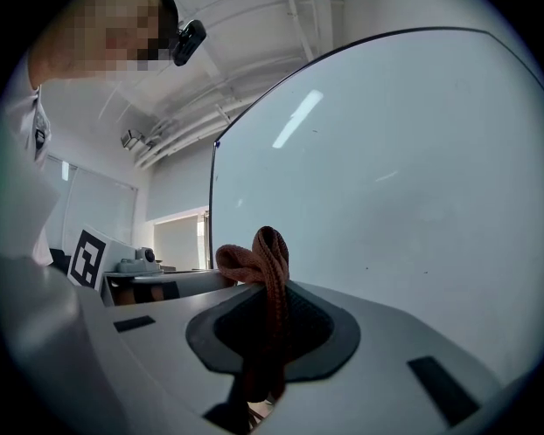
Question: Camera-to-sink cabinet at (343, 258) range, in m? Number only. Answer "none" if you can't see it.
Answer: none

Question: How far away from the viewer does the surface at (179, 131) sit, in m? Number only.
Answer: 1.487

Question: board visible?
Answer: yes

